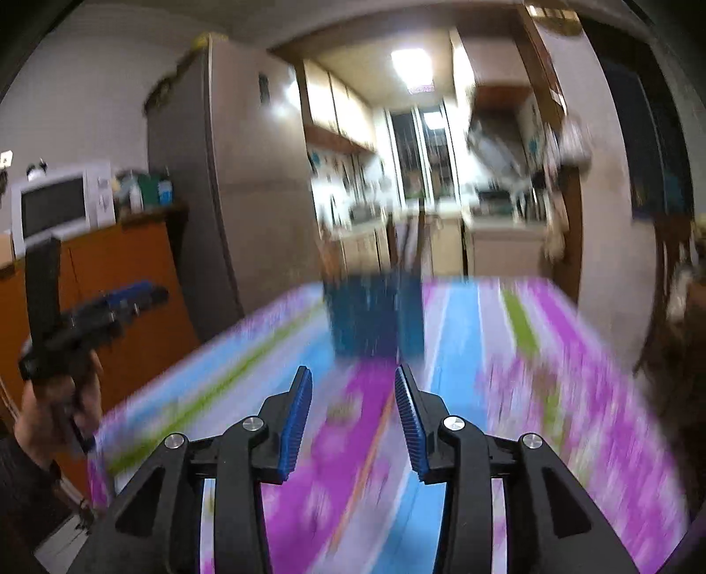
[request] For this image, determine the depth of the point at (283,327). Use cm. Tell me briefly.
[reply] In camera coordinates, the point at (283,327) has a depth of 60.6 centimetres.
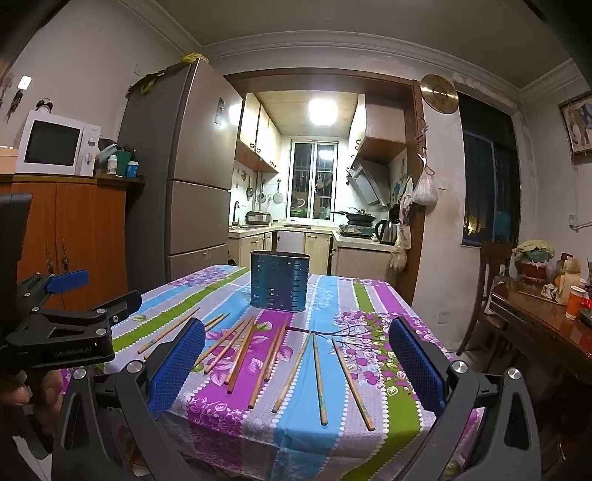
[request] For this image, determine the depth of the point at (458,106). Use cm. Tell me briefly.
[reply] In camera coordinates, the point at (458,106) has a depth of 115.9 centimetres.
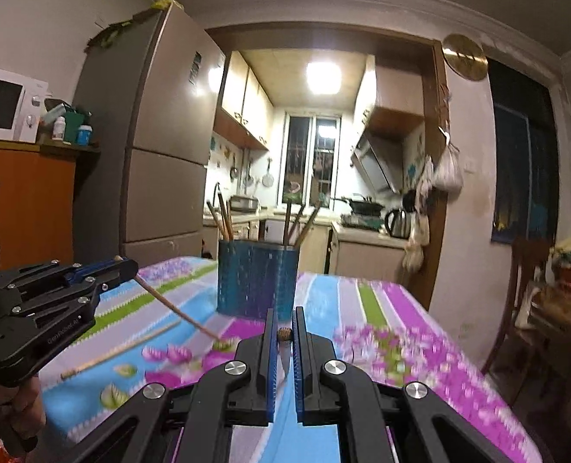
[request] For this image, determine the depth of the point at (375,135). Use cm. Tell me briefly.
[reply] In camera coordinates, the point at (375,135) has a depth of 214.4 centimetres.
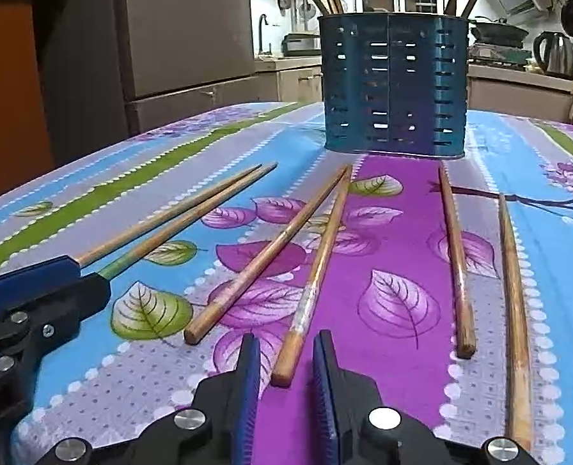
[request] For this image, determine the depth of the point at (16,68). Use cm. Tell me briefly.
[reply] In camera coordinates, the point at (16,68) has a depth of 70.9 centimetres.
